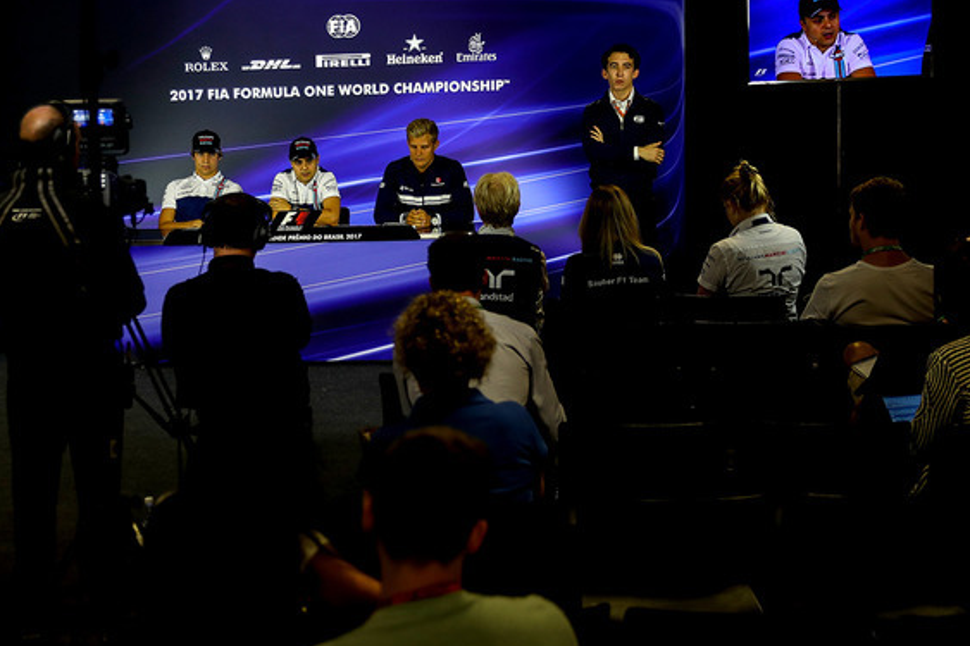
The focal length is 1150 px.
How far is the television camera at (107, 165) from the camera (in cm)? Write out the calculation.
Endpoints: (99, 99), (133, 222)
Physical span ≈ 42.8 cm
Apparent span = √((133 - 99)² + (222 - 99)²) = 128 px
Depth = focal length × physical span / apparent span = 1150 × 42.8 / 128 = 384.5 cm
